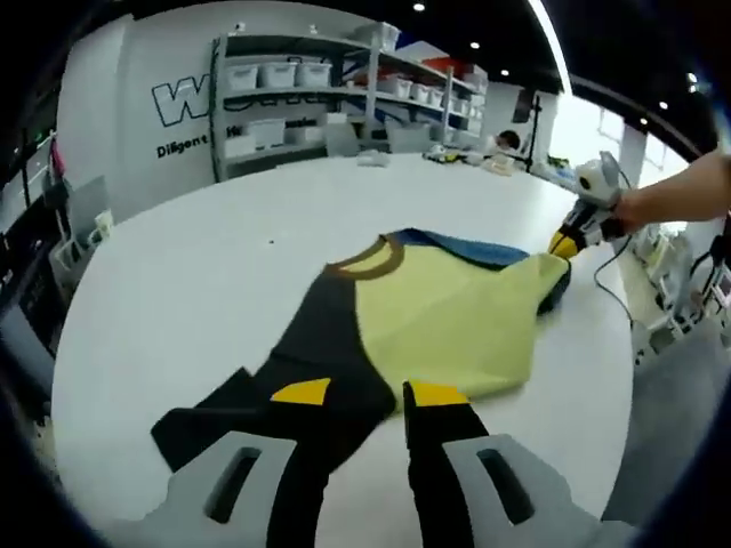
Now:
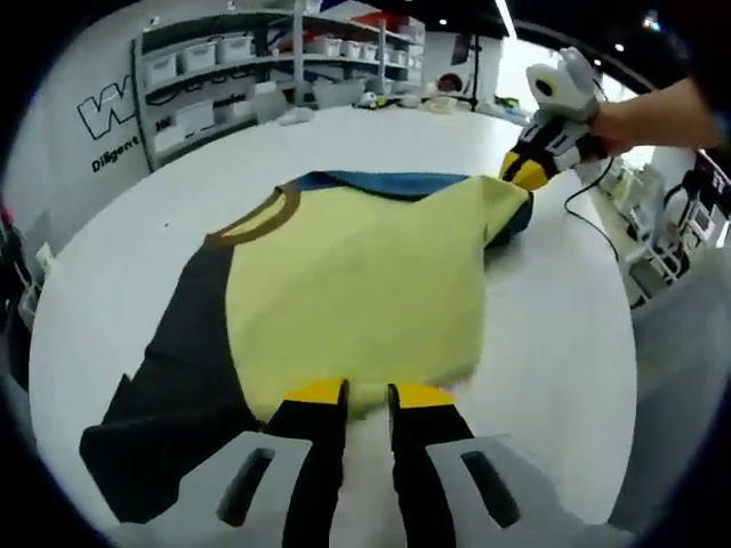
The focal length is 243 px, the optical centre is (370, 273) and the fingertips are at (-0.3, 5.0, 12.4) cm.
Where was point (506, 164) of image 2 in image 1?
[553, 242]
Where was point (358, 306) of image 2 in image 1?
[460, 342]
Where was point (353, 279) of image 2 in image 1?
[457, 325]
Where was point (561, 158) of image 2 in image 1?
[589, 236]
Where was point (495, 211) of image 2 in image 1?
[545, 281]
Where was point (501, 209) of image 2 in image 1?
[549, 279]
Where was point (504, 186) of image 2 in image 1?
[552, 260]
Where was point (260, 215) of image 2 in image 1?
[372, 258]
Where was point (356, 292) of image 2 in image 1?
[459, 333]
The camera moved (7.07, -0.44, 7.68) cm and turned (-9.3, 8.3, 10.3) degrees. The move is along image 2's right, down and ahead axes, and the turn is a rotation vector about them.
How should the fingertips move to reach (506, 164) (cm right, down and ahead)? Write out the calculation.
In image 1: (553, 242)
Lens distortion: too large to triangulate
Estimated depth ≈ 22.4 cm
Right of the camera ≈ 15.5 cm
Down from the camera ≈ -12.3 cm
From the fingertips = (right, down, depth) - fingertips = (15.5, -12.3, 22.4) - (-0.3, 5.0, 12.4) = (15.8, -17.3, 10.0) cm
Would closing now pinch that exact spot? no
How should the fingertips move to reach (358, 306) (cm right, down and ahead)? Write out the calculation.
In image 1: (460, 342)
Lens distortion: too large to triangulate
Estimated depth ≈ 15.9 cm
Right of the camera = (x - centre x) * depth / focal length = (358 - 370) * 15.9 / 243 = -0.8 cm
Down from the camera = (y - centre y) * depth / focal length = (306 - 273) * 15.9 / 243 = 2.2 cm
From the fingertips = (right, down, depth) - fingertips = (-0.8, 2.2, 15.9) - (-0.3, 5.0, 12.4) = (-0.5, -2.8, 3.5) cm
Would closing now pinch that exact spot? no
